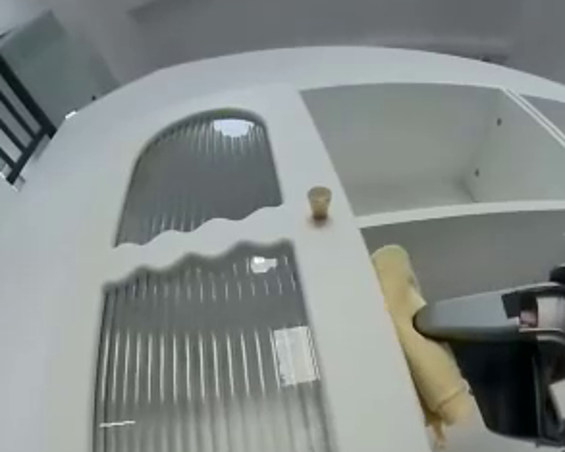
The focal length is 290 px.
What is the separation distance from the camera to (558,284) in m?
0.141

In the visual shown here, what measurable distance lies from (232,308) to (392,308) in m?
0.129

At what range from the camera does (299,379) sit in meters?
0.171

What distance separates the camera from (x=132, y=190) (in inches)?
13.76

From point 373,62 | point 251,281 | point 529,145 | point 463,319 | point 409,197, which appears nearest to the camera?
point 463,319

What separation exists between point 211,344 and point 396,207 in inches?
20.10

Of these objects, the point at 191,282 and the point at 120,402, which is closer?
the point at 120,402

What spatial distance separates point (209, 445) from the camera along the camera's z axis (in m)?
0.149

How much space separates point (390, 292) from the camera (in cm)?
22.8

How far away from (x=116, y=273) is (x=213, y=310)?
0.350 ft

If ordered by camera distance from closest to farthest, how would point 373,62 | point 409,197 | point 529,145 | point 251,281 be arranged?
point 251,281 < point 529,145 < point 409,197 < point 373,62

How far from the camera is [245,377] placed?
0.178 m

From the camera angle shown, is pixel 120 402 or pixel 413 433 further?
pixel 120 402

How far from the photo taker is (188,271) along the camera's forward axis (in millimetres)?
248

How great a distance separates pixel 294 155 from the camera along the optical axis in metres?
0.332

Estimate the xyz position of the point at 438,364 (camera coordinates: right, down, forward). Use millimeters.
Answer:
(112, 91, 173)

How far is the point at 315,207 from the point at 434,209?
12.3 cm

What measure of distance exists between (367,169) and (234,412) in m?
0.536

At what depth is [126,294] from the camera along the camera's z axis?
0.241 m

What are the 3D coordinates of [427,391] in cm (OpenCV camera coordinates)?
(10.3, 10.9, 16.6)

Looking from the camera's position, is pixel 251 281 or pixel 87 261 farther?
pixel 87 261

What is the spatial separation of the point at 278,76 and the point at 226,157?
99.0 centimetres

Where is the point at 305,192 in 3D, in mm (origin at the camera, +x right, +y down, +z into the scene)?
(22, -32, 287)
